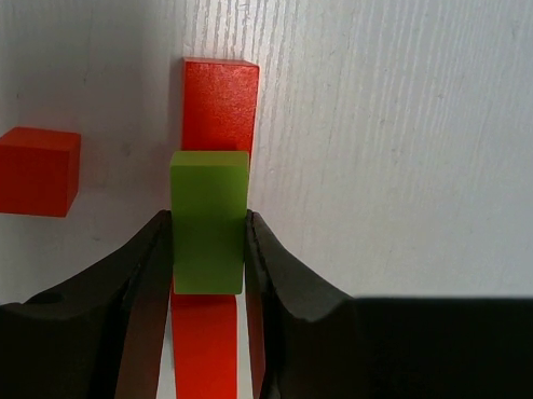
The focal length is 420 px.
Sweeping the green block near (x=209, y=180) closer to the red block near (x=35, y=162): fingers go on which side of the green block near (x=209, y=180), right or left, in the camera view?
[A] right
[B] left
[A]
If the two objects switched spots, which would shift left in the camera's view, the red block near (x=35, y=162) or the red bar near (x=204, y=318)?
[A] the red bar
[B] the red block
[A]
